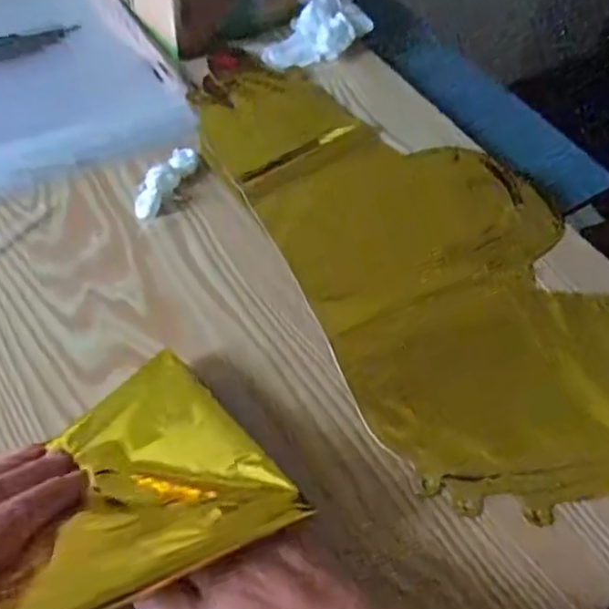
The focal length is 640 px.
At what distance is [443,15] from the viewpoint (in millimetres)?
544

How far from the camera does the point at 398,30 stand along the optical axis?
1.866ft

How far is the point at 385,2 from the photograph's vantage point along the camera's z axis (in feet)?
1.85

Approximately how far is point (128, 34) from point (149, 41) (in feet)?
0.06

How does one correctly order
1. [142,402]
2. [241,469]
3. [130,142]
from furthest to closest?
1. [130,142]
2. [142,402]
3. [241,469]

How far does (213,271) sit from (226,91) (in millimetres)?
185

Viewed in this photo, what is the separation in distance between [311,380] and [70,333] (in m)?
0.15

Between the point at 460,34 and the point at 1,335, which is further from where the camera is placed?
the point at 460,34

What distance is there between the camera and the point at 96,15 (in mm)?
551

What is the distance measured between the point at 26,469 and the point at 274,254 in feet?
0.68

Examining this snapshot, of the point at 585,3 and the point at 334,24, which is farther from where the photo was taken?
the point at 334,24

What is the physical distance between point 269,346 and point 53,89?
0.30 metres

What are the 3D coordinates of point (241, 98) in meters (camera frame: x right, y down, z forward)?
(-0.052, -0.170, 0.528)

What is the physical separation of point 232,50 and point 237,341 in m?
0.29

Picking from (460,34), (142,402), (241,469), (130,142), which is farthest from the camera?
(460,34)

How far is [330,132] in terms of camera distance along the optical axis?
515mm

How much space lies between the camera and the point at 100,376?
0.37 m

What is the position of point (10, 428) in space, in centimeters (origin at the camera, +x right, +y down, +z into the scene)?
(-16.1, 6.8, 34.9)

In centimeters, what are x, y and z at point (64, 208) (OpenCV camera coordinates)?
(-16.7, -6.7, 44.5)

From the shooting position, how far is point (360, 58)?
576 mm

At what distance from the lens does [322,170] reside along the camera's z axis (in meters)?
0.49

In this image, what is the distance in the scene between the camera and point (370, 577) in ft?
1.00

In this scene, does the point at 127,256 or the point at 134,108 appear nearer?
the point at 127,256
